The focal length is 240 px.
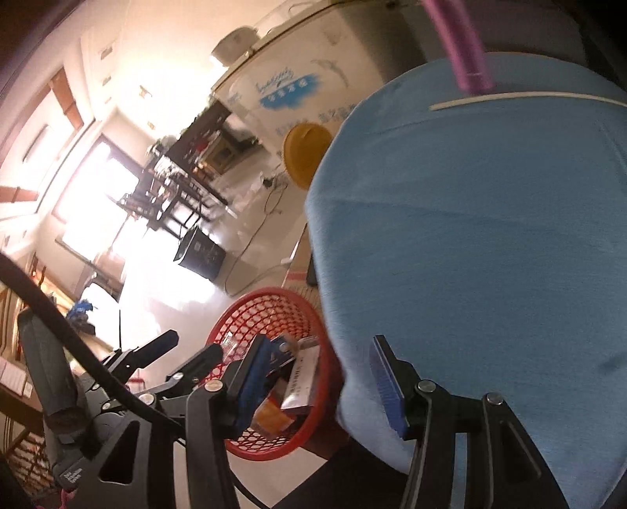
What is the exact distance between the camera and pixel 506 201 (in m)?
0.13

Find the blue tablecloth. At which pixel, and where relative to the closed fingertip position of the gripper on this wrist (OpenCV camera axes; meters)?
(490,235), offset (0.116, -0.064, 0.003)

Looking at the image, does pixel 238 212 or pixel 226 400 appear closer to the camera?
pixel 226 400

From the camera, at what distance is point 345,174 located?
0.24 meters

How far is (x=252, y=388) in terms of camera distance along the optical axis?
0.08m

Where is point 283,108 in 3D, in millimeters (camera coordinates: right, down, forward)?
(-183, -892, 1045)

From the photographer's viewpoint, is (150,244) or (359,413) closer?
(359,413)

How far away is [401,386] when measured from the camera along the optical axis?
0.07m

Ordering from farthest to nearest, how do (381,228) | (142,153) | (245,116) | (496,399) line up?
1. (142,153)
2. (245,116)
3. (381,228)
4. (496,399)

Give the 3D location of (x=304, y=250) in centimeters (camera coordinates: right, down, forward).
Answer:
(-2.8, -5.3, 50.1)

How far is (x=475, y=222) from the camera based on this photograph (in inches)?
5.59

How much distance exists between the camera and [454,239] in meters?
0.15

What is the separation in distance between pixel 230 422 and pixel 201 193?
3139mm

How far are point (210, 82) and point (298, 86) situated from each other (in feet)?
5.62

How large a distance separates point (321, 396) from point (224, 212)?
6.963 ft

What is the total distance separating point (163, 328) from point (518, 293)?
7.409 ft

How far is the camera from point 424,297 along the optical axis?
14.2cm

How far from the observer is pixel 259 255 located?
1.36 meters
